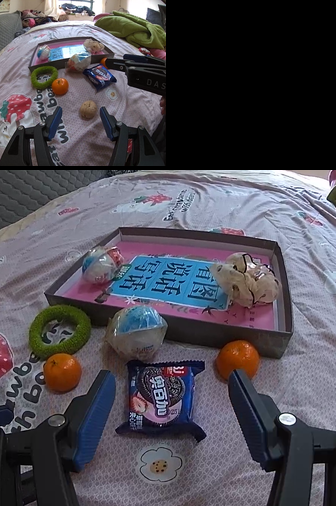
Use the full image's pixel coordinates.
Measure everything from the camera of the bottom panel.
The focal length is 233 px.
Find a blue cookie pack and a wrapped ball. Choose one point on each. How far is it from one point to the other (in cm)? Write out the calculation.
Blue cookie pack: pixel (161, 395), depth ≈ 17.2 cm
Wrapped ball: pixel (136, 331), depth ≈ 18.5 cm
Gap in the image plane ≈ 5.3 cm
Depth gap = 18.5 - 17.2 = 1.3 cm
Straight-line distance = √(gap in the image plane² + depth gap²) = √(5.3² + 1.3²) = 5.5 cm
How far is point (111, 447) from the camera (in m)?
0.161
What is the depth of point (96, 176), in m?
1.108
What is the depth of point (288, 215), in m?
0.524
